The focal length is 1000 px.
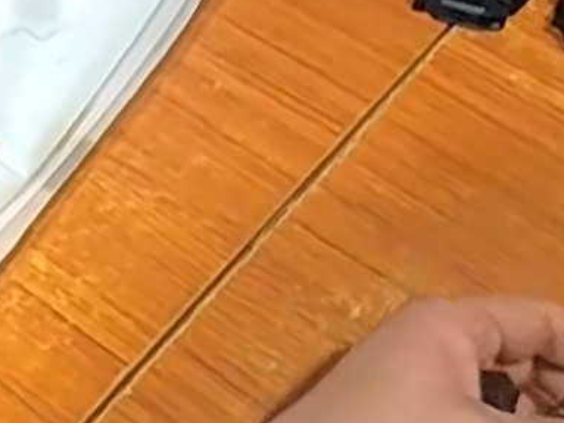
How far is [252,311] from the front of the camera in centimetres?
43.6

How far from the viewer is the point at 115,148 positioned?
48.1 centimetres

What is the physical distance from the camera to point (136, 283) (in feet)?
1.465

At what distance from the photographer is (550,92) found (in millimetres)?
509

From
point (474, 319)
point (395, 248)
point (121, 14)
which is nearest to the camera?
point (474, 319)

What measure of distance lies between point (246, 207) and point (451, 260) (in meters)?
0.097

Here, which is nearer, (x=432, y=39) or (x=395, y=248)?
(x=395, y=248)

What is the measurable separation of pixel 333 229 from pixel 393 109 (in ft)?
0.251

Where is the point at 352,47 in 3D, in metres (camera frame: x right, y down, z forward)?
(0.037, -0.085, 0.522)

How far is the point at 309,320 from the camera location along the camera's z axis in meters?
0.434

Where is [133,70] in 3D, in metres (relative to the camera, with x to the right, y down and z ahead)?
(-0.074, -0.070, 0.500)

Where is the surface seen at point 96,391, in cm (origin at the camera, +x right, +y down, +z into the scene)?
(-7.8, 7.6, 41.8)

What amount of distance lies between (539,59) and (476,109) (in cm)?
4.9

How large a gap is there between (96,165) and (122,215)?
3.0cm

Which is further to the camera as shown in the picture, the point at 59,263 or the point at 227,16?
the point at 227,16

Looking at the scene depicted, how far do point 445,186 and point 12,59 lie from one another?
0.216m

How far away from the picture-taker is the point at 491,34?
52.6 centimetres

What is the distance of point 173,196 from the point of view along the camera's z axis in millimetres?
470

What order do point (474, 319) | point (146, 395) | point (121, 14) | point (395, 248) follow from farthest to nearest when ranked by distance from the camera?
point (121, 14) → point (395, 248) → point (146, 395) → point (474, 319)

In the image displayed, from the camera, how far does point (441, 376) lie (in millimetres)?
308

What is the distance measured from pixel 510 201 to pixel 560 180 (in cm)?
2.8

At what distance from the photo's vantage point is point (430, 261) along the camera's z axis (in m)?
0.456

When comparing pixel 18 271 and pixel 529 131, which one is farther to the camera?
pixel 529 131
